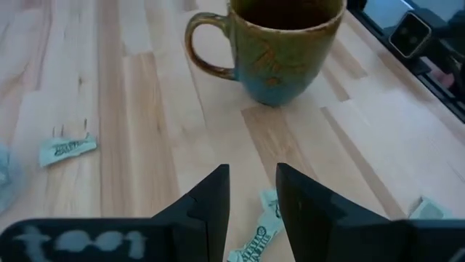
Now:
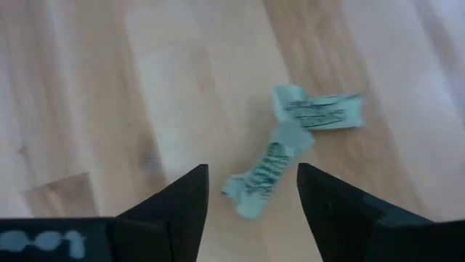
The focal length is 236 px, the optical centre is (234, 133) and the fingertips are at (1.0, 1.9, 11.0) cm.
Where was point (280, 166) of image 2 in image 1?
[264, 242]
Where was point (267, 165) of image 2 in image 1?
[255, 241]
